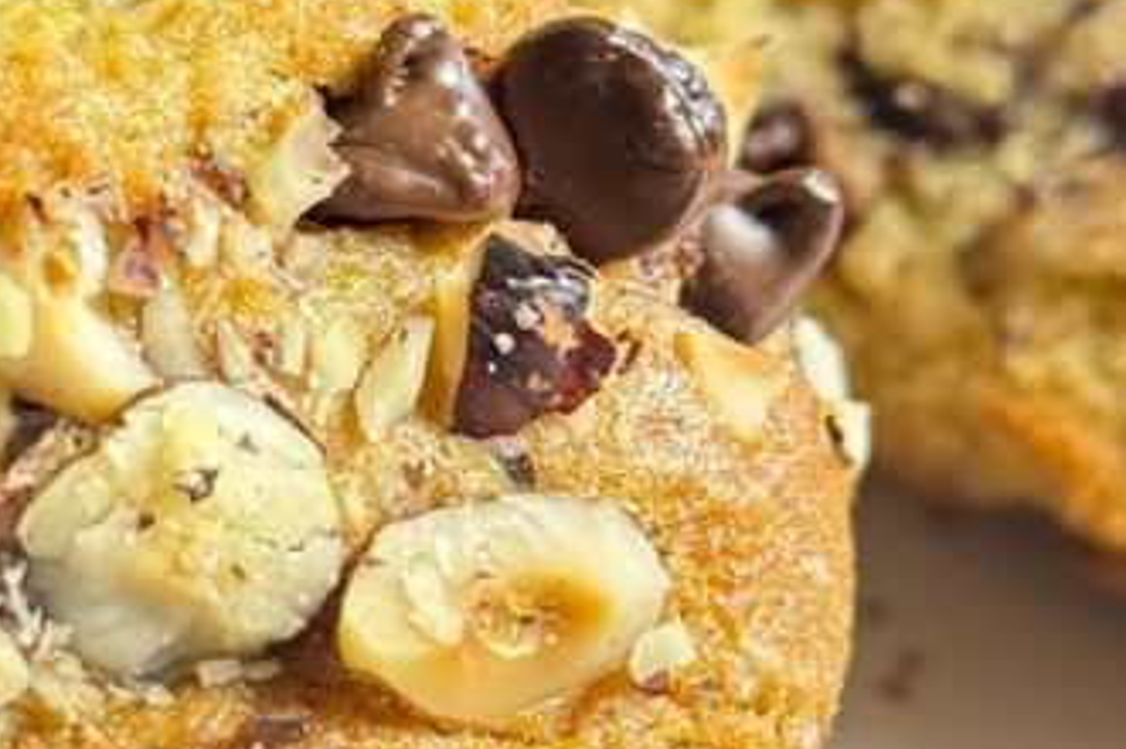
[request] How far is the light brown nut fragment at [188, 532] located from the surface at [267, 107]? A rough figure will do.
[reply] 0.02 m or so.
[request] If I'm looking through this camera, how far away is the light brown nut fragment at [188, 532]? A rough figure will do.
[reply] 0.23 m, roughly.
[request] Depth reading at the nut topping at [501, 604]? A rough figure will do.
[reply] About 0.24 m.
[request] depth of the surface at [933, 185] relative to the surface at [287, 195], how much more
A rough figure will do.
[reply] It's 0.07 m farther away.
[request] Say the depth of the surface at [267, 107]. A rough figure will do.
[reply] I'd say 0.24 m.
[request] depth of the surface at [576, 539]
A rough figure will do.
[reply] 0.24 m from the camera.
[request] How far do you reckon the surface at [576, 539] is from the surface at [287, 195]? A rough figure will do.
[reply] Close to 0.02 m.
